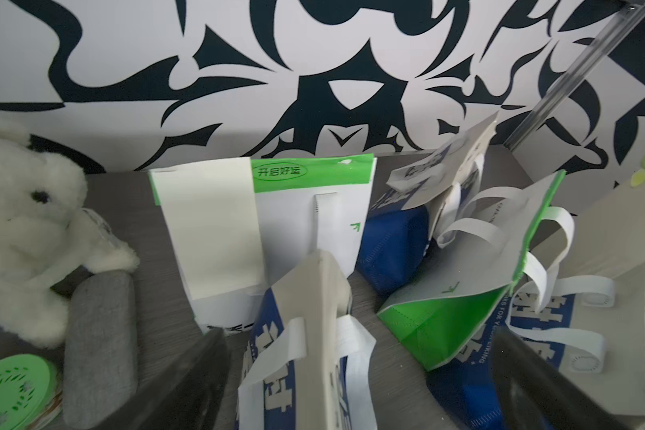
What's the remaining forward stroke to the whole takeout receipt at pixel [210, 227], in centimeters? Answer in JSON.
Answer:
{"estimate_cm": 14}
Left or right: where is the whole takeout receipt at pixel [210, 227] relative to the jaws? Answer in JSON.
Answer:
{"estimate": "left"}
